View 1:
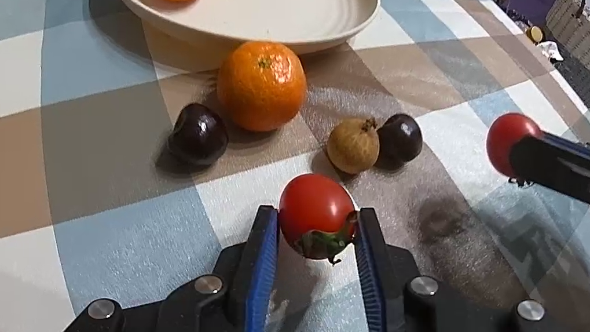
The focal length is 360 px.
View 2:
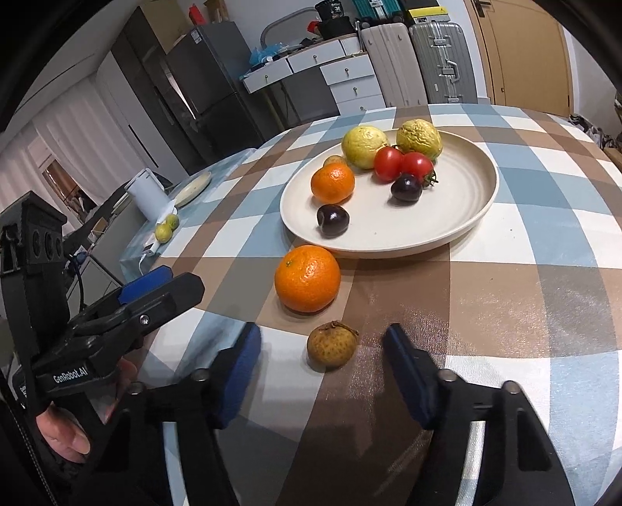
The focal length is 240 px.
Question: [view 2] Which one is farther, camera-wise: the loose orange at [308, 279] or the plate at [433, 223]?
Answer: the plate

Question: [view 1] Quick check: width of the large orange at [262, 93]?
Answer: 4.1cm

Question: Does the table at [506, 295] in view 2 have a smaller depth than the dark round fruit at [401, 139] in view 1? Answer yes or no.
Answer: yes

